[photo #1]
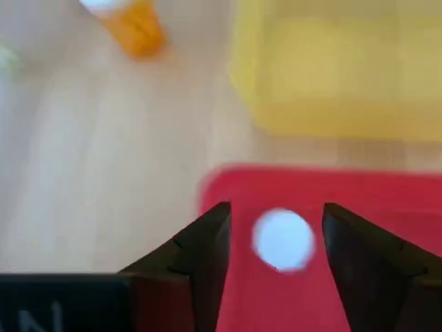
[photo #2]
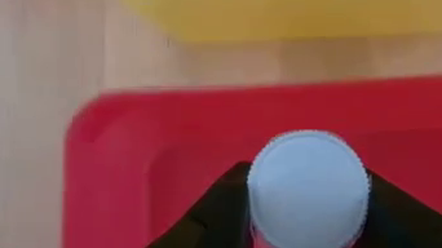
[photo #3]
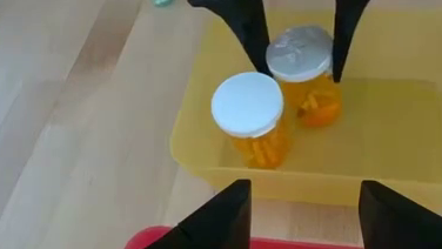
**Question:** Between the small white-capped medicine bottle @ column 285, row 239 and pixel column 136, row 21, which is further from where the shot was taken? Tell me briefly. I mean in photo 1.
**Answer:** It's pixel column 136, row 21.

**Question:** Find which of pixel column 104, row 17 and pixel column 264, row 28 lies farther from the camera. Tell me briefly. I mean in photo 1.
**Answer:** Looks like pixel column 264, row 28.

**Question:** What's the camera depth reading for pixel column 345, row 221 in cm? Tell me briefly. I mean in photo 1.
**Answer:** Close to 8.3 centimetres.

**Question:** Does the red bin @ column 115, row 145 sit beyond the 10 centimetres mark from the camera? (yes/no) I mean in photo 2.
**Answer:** yes

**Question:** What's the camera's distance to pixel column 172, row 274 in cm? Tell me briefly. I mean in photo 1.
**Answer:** It's roughly 6.0 centimetres from the lens.

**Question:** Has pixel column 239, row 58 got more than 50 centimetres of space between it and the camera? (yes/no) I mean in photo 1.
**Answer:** no

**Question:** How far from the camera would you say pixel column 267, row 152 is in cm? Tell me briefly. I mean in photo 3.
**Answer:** It's 25.6 centimetres away.

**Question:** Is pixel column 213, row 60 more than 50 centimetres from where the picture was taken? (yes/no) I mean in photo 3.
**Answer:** no

